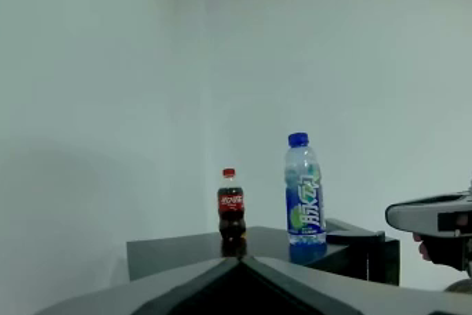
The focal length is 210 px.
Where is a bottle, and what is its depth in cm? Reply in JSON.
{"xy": [305, 213], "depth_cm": 34.5}
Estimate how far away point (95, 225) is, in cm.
42.3
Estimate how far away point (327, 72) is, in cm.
78.2
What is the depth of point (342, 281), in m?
0.07
